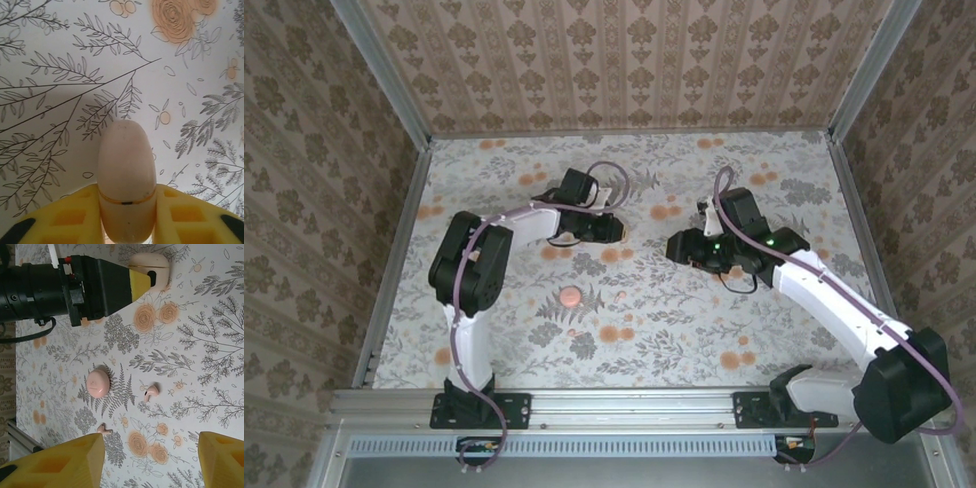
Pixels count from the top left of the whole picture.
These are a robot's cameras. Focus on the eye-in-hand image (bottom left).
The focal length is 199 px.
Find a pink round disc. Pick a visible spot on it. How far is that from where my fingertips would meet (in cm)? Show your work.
Where the fingertips would meet: at (151, 441), depth ≈ 9.3 cm
Pink round disc: at (97, 383), depth ≈ 33.4 cm
Forward = object depth - fingertip depth = 33.4 - 9.3 = 24.1 cm
Right of the fingertips ≈ -8.7 cm
Down from the fingertips ≈ -0.5 cm
Total distance = √(forward² + right² + down²) = √(24.1² + (-8.7)² + (-0.5)²) = 25.6 cm
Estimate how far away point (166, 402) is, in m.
0.276
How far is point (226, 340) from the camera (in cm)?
22.3
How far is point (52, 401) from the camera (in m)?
0.475
